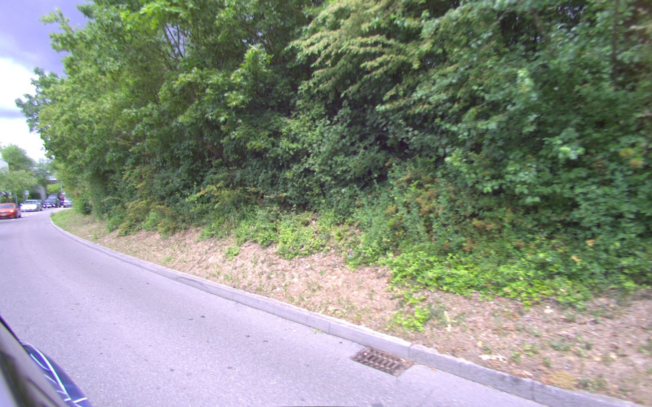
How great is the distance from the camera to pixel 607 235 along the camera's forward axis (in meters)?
3.28

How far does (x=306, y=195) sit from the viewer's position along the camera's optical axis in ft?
22.9

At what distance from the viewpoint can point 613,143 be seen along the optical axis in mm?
3230

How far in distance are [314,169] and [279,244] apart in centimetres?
170

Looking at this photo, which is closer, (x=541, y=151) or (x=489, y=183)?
(x=541, y=151)

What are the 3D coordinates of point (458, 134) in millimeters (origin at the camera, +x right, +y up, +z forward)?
(1772, 854, 4356)

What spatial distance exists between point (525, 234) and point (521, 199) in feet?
1.46

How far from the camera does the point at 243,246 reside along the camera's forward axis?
6.60 m

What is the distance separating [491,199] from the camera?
13.2 feet

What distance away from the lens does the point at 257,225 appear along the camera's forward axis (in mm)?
6724

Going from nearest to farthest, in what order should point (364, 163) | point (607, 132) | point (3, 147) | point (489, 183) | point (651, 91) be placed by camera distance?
point (651, 91)
point (607, 132)
point (489, 183)
point (364, 163)
point (3, 147)

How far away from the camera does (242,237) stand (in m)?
6.89

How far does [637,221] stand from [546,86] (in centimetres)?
148

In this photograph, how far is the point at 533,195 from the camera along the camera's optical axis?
12.0 ft

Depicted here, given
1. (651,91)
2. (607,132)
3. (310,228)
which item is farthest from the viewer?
(310,228)

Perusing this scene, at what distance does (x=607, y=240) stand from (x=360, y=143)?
3.63m

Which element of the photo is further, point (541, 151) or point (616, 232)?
point (541, 151)

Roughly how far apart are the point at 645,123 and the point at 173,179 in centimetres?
955

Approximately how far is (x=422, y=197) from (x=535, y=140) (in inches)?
54.7

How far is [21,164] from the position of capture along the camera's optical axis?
232ft

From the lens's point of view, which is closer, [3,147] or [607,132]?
[607,132]

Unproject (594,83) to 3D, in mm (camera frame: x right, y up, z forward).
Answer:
(2465, 1045, 3056)

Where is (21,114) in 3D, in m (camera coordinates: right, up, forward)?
(-13.22, 3.76, 14.96)
